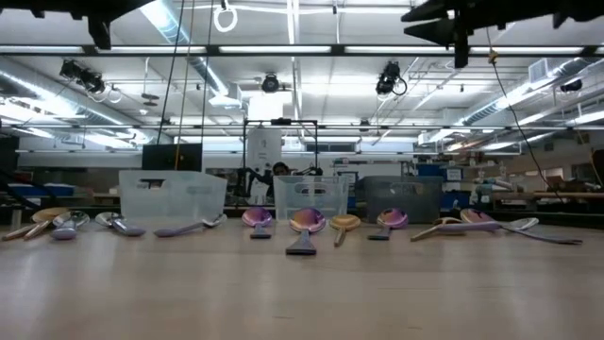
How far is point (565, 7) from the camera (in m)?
0.40
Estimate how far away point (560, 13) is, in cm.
40.3
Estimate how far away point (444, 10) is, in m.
0.45
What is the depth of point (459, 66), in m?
0.53
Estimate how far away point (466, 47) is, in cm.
50.6
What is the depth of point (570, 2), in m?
0.40
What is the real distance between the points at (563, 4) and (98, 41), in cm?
65.1
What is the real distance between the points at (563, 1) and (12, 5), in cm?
70.2
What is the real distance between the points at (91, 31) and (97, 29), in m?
0.03
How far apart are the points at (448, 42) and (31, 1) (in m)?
0.59
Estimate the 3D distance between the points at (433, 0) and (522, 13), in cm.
12.2
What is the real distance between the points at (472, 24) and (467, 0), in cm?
3.4
